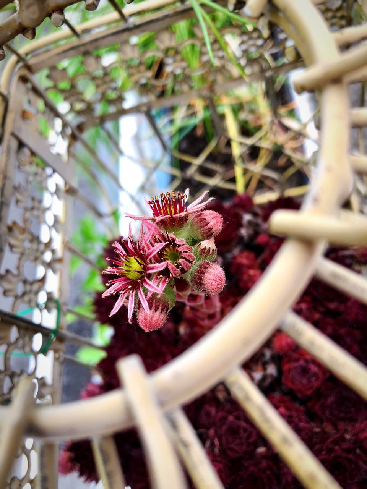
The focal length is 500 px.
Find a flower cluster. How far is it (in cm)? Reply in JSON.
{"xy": [166, 260], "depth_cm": 15.4}
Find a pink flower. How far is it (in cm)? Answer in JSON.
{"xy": [133, 272], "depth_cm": 15.6}
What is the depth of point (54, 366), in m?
0.194
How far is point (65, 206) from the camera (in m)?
0.222
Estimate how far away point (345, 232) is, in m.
0.097
